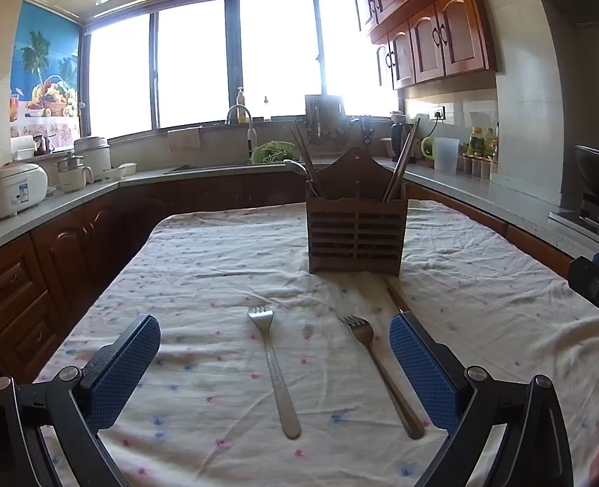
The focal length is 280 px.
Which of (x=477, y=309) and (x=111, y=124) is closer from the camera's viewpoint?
(x=477, y=309)

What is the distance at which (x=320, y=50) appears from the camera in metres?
1.779

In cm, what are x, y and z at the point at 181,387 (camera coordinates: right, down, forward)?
(-10.4, 13.3, 21.4)

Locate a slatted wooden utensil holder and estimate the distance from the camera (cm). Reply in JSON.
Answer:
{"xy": [355, 232], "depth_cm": 39.5}

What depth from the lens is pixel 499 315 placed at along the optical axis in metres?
0.289

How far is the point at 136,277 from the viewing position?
403 millimetres

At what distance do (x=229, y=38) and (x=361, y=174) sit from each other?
2.001m

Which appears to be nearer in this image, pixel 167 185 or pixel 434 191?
pixel 434 191

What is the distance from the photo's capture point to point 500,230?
0.596 meters

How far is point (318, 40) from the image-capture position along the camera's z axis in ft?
5.740

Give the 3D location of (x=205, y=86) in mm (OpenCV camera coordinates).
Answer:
(-692, -1196, 1796)

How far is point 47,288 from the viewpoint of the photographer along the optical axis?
70.4 centimetres

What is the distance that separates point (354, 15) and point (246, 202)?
65.92 inches

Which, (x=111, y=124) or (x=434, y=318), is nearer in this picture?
(x=434, y=318)

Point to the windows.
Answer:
(194,64)

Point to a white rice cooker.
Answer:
(14, 190)

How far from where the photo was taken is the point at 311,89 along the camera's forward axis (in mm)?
1884

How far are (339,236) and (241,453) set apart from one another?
310 mm

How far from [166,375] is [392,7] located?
1789mm

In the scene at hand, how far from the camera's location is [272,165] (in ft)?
4.405

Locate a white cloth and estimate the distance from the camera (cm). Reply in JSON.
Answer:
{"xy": [204, 449], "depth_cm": 15.8}
